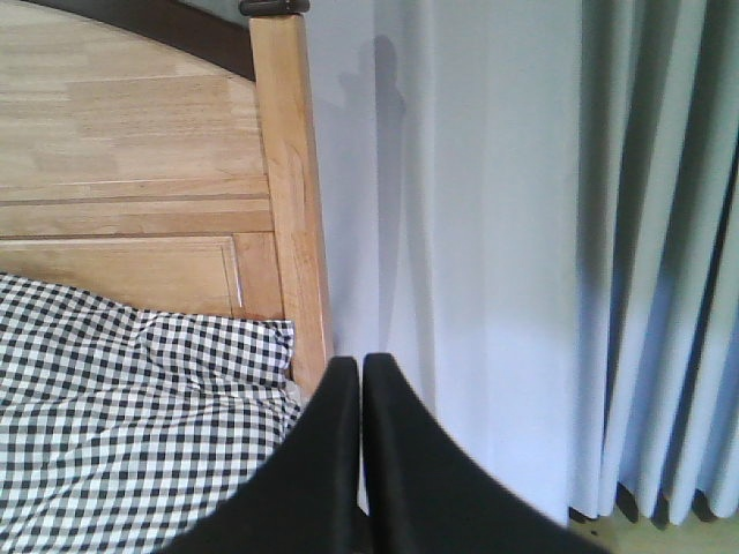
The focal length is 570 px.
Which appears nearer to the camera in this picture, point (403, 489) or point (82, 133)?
point (403, 489)

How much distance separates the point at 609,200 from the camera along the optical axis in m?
0.92

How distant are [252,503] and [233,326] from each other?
0.81 metres

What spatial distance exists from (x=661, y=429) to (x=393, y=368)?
3.815ft

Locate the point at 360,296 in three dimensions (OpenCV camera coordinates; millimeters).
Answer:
(5, 73, 952)

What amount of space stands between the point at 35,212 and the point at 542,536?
0.93 metres

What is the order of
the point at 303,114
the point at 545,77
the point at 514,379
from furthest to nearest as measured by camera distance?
the point at 514,379
the point at 545,77
the point at 303,114

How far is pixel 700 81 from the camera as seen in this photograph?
899 mm

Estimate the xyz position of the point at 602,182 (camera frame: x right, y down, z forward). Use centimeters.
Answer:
(38.8, -11.1, 91.9)

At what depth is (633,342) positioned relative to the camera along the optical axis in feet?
3.32

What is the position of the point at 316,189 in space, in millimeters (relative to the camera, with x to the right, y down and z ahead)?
(-58, -88, 804)

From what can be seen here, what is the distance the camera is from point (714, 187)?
909 mm

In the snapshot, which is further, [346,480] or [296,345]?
[296,345]

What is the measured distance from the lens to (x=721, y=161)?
2.935 feet

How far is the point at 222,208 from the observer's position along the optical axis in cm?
81.4

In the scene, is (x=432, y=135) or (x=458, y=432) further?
(x=458, y=432)

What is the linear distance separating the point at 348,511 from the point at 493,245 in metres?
0.85

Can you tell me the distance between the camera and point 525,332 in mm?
917

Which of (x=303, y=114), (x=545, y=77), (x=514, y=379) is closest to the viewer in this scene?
(x=303, y=114)

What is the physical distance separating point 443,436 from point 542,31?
32.54 inches

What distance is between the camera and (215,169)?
2.606 feet

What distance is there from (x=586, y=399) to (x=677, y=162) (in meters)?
0.45

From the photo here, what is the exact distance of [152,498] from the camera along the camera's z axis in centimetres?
64.2
